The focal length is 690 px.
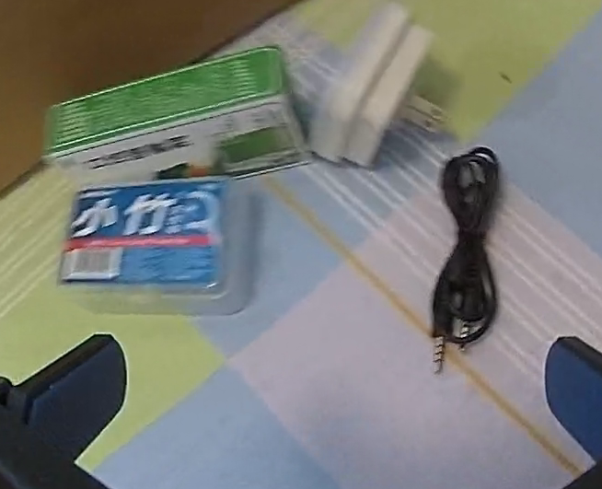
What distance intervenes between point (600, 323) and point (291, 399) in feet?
0.462

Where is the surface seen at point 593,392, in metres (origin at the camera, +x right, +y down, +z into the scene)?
(0.051, 0.027, 0.112)

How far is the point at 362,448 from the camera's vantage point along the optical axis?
0.285m

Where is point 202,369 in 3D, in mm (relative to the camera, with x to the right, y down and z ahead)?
(-46, 58, 312)

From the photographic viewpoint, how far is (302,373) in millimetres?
304

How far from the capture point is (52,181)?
354 millimetres

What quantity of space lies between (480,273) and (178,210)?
0.133m

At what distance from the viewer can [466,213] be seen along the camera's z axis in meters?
0.291

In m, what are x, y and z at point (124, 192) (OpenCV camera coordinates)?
(-0.081, -0.023, 0.309)

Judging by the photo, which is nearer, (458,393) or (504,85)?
(458,393)

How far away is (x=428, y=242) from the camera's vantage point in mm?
315

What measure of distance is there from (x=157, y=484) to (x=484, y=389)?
0.151 metres

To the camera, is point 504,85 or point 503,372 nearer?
point 503,372

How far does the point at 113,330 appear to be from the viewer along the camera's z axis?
1.071ft

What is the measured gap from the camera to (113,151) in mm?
301

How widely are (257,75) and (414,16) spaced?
12.1 cm

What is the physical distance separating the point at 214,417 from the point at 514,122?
0.664 feet

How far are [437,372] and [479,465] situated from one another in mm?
45

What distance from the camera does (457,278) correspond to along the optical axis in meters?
0.285

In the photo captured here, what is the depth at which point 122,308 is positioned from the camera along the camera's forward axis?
320 millimetres
